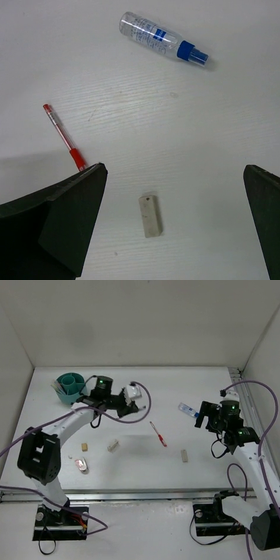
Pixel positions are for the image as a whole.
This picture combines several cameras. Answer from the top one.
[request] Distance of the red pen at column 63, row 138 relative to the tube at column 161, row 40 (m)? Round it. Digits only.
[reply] 0.20
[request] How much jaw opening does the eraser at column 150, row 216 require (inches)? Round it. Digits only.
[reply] 1
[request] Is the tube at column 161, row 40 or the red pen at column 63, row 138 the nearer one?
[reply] tube
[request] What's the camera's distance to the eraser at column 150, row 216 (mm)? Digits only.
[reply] 309
